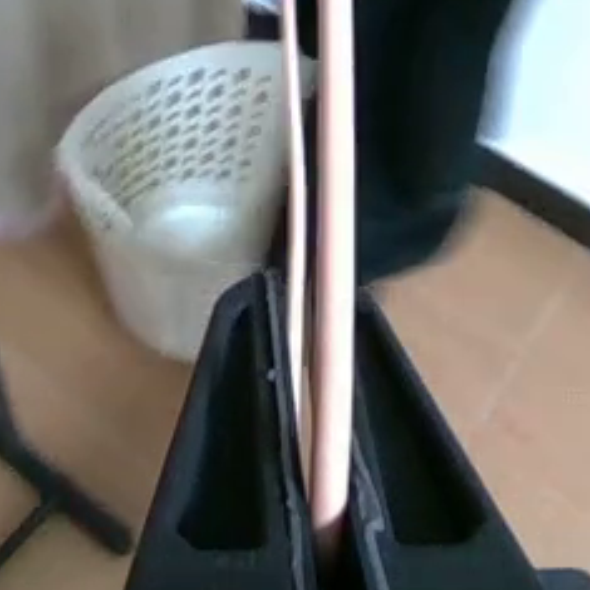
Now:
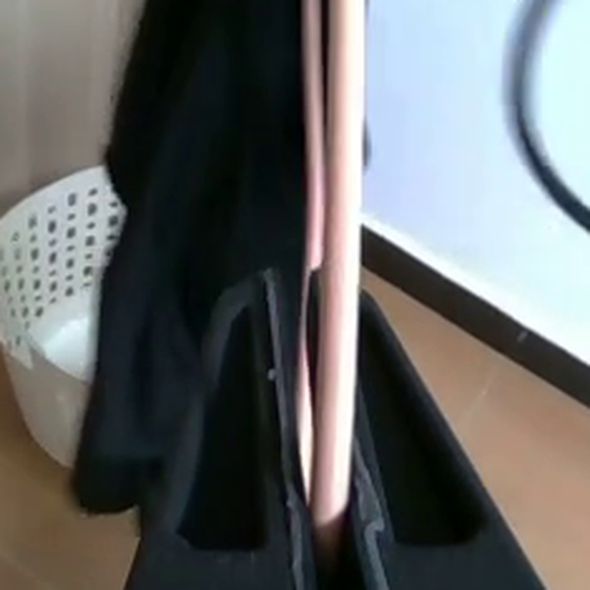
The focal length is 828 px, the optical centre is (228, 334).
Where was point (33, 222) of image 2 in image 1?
[122, 107]
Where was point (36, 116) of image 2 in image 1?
[123, 0]
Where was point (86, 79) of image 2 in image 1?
out of view
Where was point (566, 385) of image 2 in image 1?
out of view
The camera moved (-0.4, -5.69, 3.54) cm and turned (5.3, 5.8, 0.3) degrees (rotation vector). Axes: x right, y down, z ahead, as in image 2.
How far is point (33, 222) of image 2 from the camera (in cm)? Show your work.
Same point in image 1: (122, 107)
Lens distortion: small
With the camera's turn undone = (122, 107) rotated by (-5.3, -5.8, -0.3) degrees = (37, 185)
Parallax in y = 185 - 222 = -37 px
Pixels from centre = 185 - 334 = -149 px
Depth = (focal length * move down - pixels from centre * move ahead) / parallax = (828 * (-5.69) - (-149) * 3.54) / (-37) = (-4711.32 - (-527.46)) / (-37) = -4183.86 / (-37) = 113.1 cm
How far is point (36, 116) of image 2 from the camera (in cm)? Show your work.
Same point in image 1: (123, 0)
Lens distortion: small
With the camera's turn undone = (123, 0) rotated by (-5.3, -5.8, -0.3) degrees = (40, 82)
Parallax in y = 82 - 116 = -34 px
Pixels from centre = 82 - 334 = -252 px
Depth = (focal length * move down - pixels from centre * move ahead) / parallax = (828 * (-5.69) - (-252) * 3.54) / (-34) = (-4711.32 - (-892.08)) / (-34) = -3819.24 / (-34) = 112.3 cm
